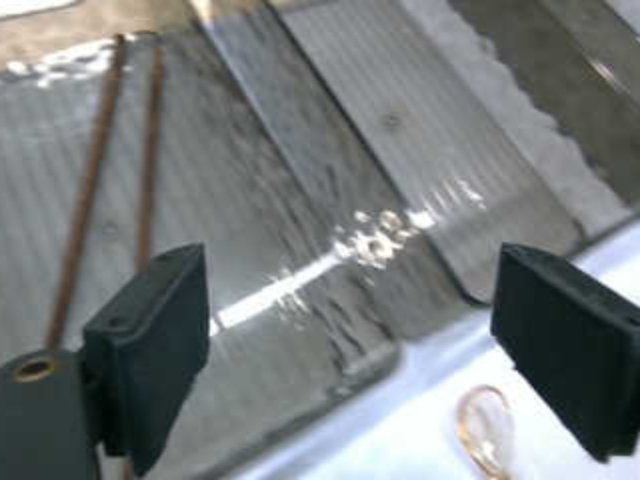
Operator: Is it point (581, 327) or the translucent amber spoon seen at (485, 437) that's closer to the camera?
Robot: Point (581, 327)
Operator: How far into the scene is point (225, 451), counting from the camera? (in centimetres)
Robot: 19.4cm
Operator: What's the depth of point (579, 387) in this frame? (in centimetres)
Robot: 7.7cm
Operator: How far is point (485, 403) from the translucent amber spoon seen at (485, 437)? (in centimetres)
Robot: 1.6cm
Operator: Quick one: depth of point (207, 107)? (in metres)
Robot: 0.249m
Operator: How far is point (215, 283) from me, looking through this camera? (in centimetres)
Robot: 22.5cm
